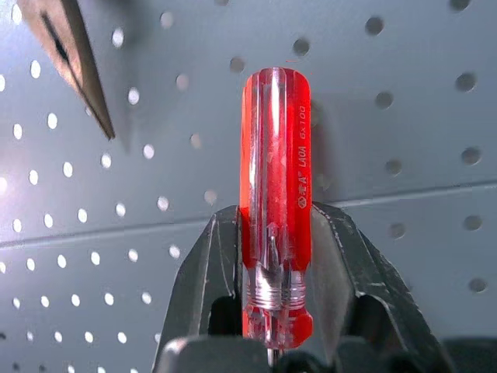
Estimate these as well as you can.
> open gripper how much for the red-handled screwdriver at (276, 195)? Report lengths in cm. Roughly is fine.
2 cm
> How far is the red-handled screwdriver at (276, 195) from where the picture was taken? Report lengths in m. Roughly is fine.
0.09 m
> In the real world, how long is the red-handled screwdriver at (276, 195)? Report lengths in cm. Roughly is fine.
9 cm
